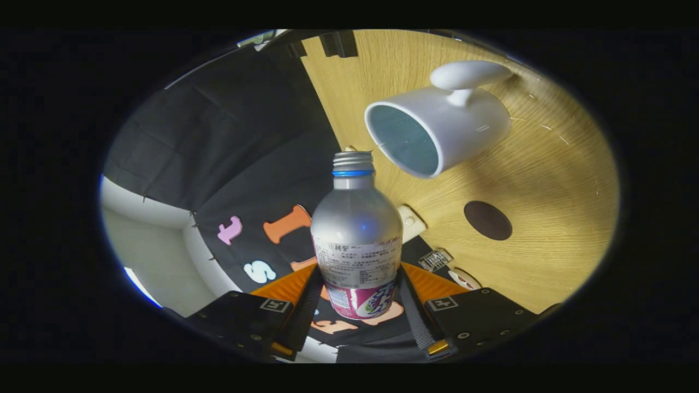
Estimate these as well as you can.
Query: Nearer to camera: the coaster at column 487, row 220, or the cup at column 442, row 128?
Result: the cup
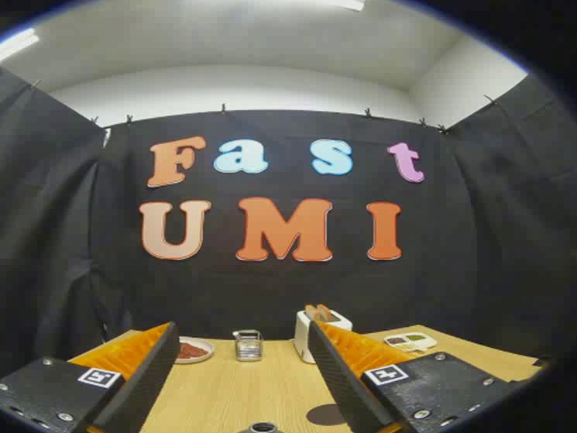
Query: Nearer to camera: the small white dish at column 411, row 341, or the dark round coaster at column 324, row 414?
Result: the dark round coaster
